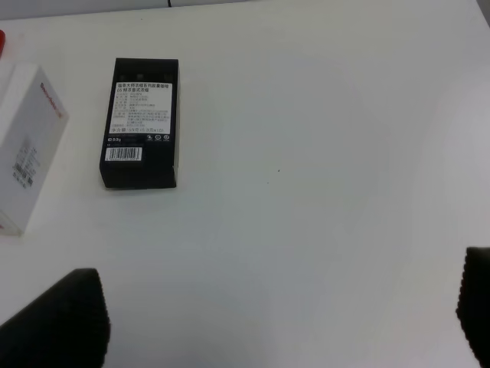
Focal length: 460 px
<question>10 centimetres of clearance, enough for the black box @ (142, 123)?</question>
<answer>yes</answer>
